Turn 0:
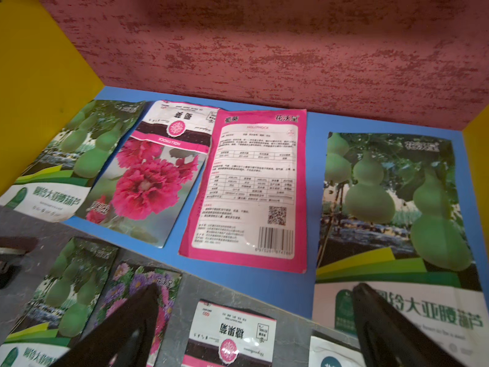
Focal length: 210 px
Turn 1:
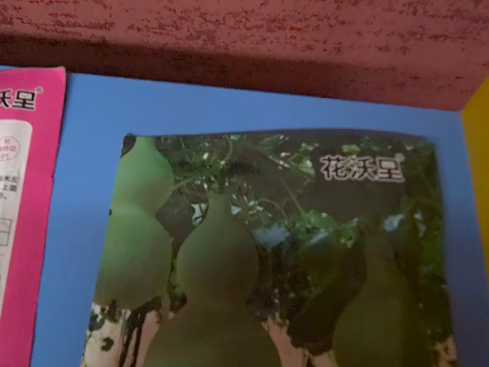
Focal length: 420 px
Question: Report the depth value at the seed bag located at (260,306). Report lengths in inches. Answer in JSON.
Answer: {"estimate_in": 5.0}

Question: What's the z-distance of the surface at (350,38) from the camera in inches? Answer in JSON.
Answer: {"estimate_in": 13.1}

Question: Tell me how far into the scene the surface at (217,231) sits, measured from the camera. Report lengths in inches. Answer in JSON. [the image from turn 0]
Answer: {"estimate_in": 7.5}

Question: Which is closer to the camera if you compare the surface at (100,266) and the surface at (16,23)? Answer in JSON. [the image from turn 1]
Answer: {"estimate": "surface at (100,266)"}

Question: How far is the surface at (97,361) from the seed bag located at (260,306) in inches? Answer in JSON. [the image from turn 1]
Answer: {"estimate_in": 2.0}

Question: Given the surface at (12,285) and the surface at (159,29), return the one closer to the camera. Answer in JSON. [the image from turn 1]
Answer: {"estimate": "surface at (12,285)"}

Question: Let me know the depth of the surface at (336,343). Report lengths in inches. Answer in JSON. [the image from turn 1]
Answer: {"estimate_in": 4.8}

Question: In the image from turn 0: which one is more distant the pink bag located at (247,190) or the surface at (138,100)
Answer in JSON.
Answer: {"estimate": "surface at (138,100)"}

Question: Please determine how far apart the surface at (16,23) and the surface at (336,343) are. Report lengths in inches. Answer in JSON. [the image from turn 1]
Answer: {"estimate_in": 13.6}

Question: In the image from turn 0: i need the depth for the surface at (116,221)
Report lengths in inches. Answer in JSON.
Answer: {"estimate_in": 8.4}

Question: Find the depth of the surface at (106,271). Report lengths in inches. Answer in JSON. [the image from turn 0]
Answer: {"estimate_in": 13.4}

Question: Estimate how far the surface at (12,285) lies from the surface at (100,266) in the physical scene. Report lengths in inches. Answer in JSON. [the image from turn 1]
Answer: {"estimate_in": 1.1}

